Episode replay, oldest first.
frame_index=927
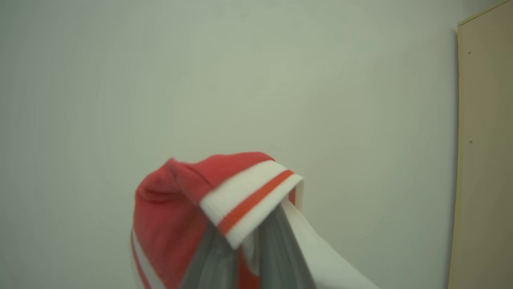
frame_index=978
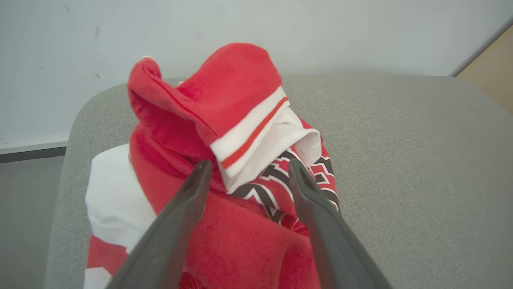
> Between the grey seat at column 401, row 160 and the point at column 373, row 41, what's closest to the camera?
the grey seat at column 401, row 160
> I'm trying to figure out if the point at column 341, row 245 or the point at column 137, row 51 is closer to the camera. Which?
the point at column 341, row 245
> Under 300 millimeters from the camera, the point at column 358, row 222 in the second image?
yep
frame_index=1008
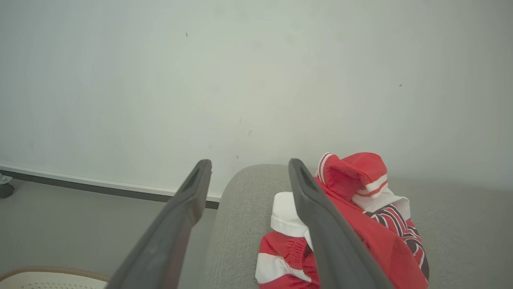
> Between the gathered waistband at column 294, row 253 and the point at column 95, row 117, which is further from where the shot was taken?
the point at column 95, row 117
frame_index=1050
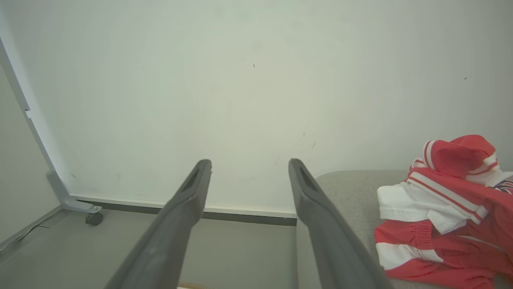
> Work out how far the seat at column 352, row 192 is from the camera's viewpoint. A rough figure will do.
399 millimeters
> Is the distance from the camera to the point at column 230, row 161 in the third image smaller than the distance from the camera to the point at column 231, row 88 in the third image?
nope
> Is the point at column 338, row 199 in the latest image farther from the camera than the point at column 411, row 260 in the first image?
nope
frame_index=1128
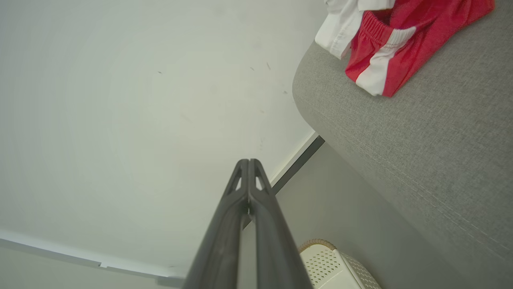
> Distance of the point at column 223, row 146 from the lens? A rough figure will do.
680 millimeters
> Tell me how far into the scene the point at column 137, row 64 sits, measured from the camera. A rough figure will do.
509 millimeters
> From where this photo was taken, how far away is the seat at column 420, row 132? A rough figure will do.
167 millimeters
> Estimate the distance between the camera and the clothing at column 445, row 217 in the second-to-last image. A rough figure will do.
222 millimeters
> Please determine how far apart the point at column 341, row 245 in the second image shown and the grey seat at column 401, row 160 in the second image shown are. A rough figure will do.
203 millimeters
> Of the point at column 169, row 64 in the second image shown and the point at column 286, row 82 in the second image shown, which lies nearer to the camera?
the point at column 286, row 82 in the second image shown
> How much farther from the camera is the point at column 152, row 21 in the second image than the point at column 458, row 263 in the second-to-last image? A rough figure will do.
121 millimeters
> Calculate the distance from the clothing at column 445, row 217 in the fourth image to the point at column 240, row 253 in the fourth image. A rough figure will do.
603 millimeters
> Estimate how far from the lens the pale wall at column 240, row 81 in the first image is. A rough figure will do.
591 millimeters
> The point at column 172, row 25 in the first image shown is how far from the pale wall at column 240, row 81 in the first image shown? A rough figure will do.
239 millimeters
